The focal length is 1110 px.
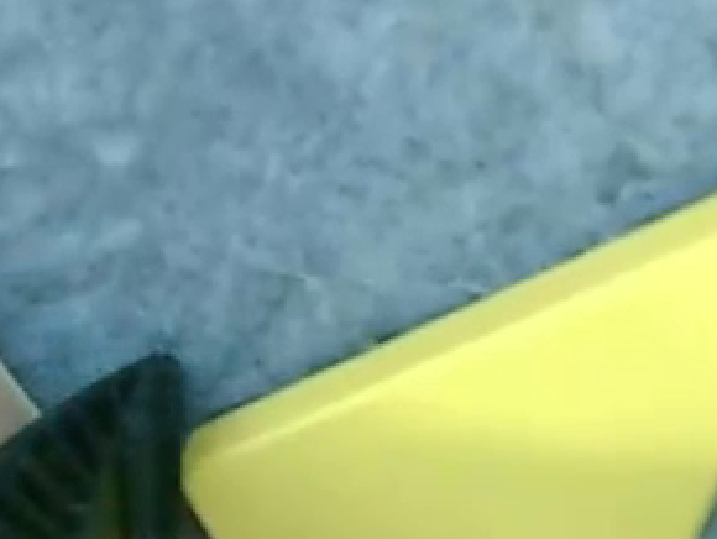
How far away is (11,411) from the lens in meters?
0.108

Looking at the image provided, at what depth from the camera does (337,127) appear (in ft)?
0.333

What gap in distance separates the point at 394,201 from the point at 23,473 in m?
0.041

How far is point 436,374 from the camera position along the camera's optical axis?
0.344ft

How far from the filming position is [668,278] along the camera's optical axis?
0.330 ft

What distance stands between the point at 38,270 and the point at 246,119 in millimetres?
27

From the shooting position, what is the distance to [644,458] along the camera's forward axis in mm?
110

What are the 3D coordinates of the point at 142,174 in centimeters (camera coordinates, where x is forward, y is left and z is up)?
(10.4, 2.0, 0.9)

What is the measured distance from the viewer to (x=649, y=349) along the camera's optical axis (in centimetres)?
10.4

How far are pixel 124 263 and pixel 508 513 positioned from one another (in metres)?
0.044

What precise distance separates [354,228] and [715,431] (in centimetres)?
3.8

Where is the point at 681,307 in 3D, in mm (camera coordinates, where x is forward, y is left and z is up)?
(102, -28, -3)

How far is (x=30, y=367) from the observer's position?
113 millimetres

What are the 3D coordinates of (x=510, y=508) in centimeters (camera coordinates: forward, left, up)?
(11.2, -1.4, -2.3)

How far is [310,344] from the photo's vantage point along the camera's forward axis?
0.111m

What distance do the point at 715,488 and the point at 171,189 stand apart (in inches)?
2.32

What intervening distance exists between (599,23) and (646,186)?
0.016m

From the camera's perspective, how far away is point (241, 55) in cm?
9.9
